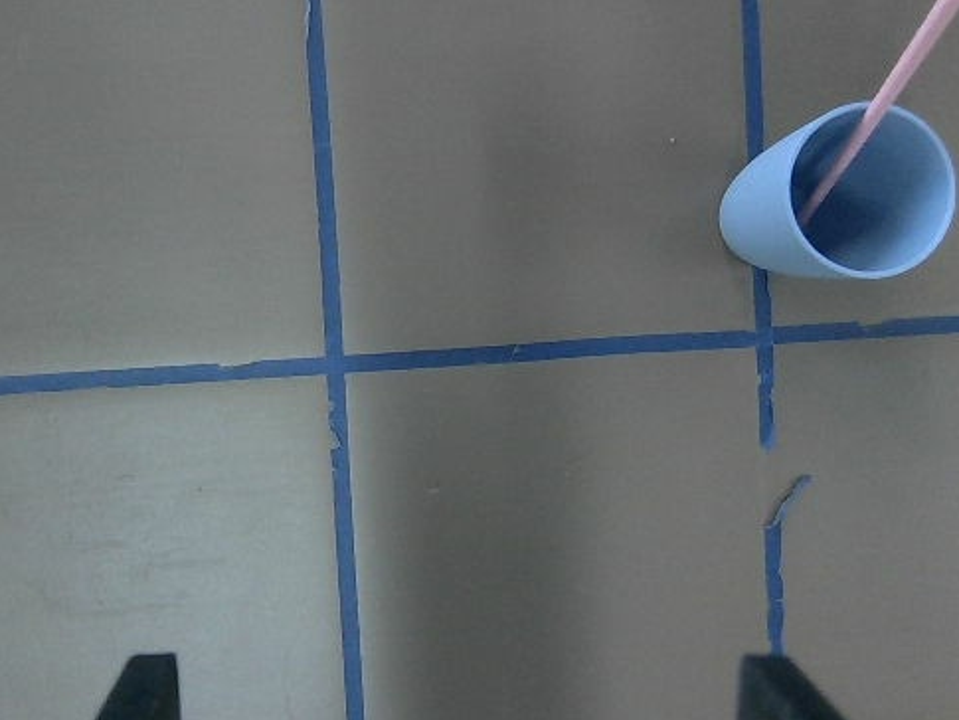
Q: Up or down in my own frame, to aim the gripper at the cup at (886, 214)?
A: Move up.
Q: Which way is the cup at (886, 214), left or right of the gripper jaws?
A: Right!
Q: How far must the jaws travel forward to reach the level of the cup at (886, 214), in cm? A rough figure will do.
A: Close to 31 cm.
